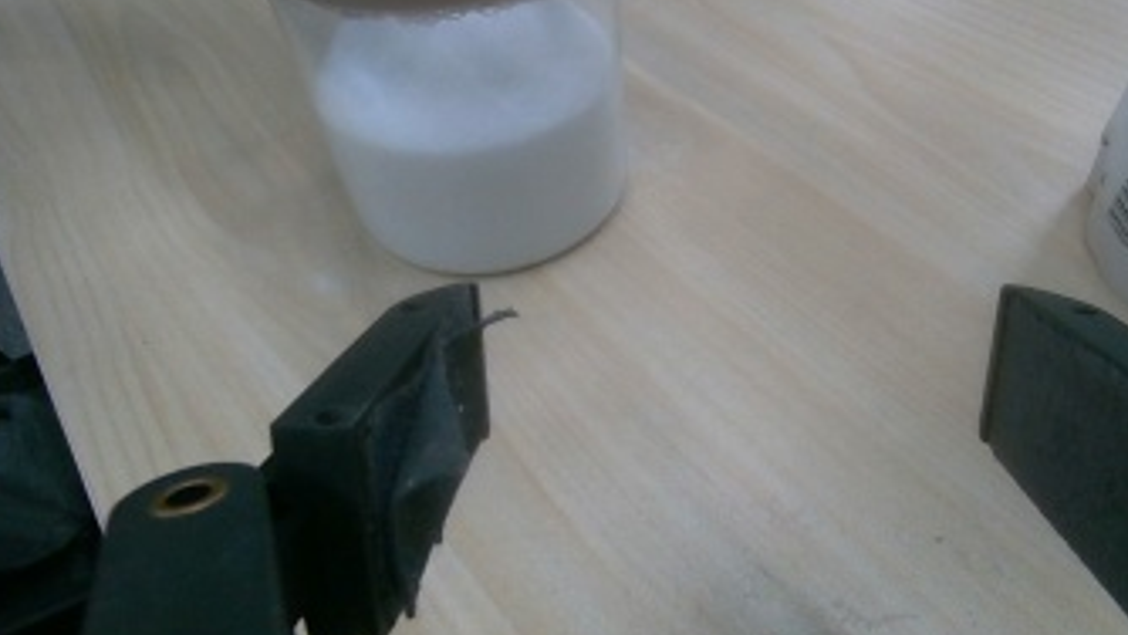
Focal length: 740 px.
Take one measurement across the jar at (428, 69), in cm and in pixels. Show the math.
Real size: about 7.1 cm
Endpoints: (306, 74), (616, 62)
Apparent size = sqrt((616 - 306)^2 + (74 - 62)^2) = 310 px
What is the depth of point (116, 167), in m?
0.229
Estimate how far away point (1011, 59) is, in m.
0.271
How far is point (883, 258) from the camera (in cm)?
20.1
